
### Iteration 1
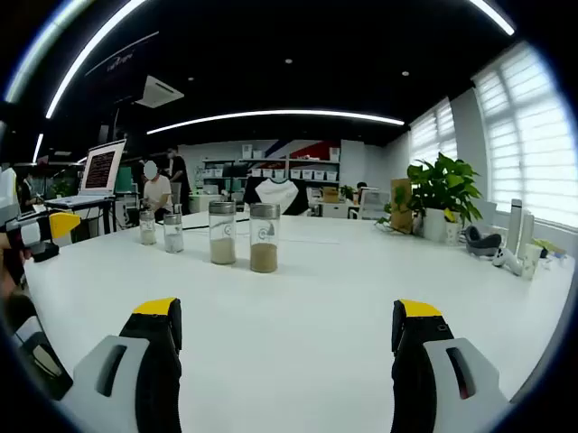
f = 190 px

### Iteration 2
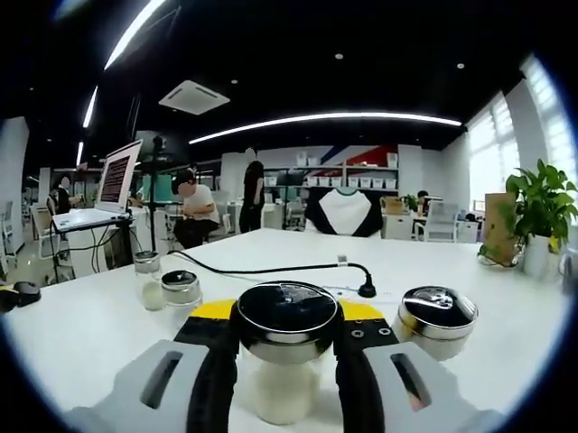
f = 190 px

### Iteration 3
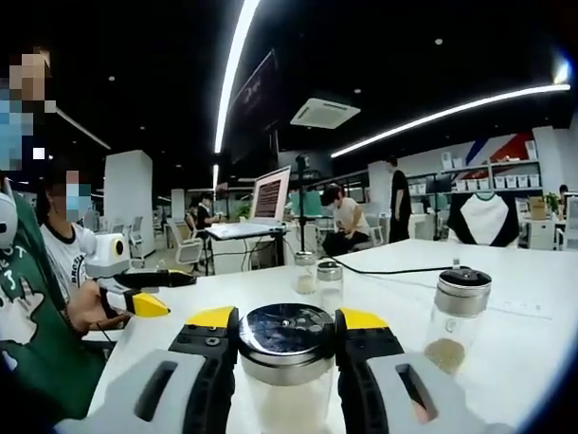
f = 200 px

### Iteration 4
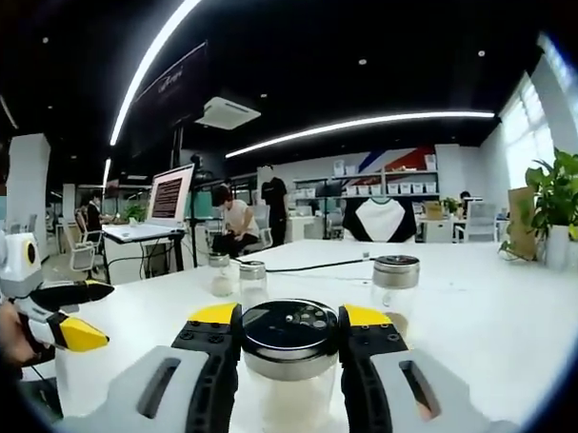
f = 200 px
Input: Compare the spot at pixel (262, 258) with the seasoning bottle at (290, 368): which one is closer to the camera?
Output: The seasoning bottle at (290, 368) is closer.
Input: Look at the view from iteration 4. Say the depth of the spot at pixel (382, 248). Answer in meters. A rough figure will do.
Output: Looks like 0.81 m.
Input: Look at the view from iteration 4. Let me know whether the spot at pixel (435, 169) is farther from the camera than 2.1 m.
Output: yes
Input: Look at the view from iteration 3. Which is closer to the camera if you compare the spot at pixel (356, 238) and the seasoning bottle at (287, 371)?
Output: Looks like the seasoning bottle at (287, 371).
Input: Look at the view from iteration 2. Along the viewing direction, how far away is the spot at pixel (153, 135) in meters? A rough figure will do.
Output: Close to 1.50 m.
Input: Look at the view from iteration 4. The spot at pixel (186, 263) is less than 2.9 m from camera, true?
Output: yes
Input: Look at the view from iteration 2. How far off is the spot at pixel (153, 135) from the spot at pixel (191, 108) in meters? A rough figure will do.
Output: roughly 1.57 m
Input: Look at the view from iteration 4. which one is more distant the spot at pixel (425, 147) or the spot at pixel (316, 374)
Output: My answer is the spot at pixel (425, 147).
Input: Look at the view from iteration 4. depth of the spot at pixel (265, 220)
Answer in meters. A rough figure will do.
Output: It's roughly 2.86 m from the lens.
